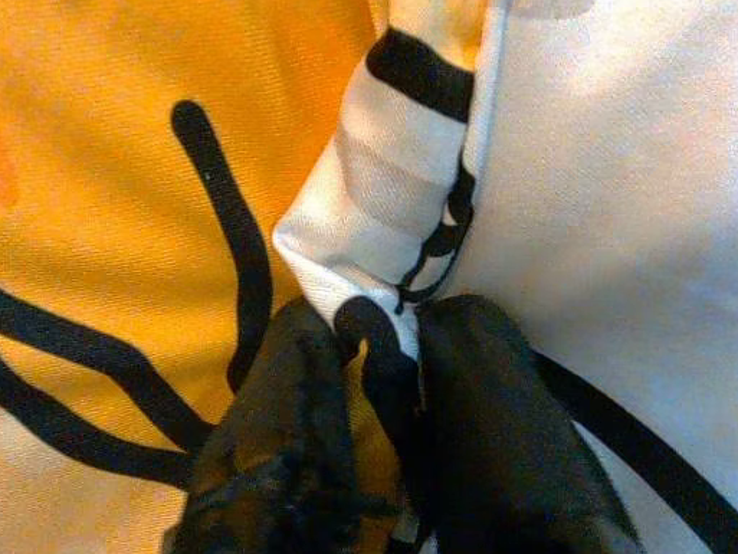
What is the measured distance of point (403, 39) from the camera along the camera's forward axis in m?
0.070

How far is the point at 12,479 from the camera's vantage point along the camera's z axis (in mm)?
94

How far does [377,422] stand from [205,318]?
0.033m

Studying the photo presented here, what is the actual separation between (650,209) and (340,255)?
44 millimetres

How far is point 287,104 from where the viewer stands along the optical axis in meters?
0.081

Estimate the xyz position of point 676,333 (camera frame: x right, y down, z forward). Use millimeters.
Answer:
(46, 8, 88)

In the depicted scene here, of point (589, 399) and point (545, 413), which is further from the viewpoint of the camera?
point (589, 399)

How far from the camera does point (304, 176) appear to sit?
0.283 ft

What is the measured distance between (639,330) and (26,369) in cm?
9.6

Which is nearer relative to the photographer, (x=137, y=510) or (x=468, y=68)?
(x=468, y=68)

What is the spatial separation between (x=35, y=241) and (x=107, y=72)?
27mm

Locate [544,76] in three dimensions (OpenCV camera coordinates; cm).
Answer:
(2.3, -2.6, 7.6)

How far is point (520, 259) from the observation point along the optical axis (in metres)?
0.088

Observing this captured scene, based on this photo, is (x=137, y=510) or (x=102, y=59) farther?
(x=137, y=510)

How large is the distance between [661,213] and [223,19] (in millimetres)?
65

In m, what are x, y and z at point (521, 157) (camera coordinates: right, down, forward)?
(0.021, -0.016, 0.080)

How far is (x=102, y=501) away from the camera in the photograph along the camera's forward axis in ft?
0.328

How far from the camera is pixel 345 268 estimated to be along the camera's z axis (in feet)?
0.276

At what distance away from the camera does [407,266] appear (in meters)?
0.086

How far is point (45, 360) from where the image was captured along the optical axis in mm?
88

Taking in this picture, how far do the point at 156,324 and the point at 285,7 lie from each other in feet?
0.169
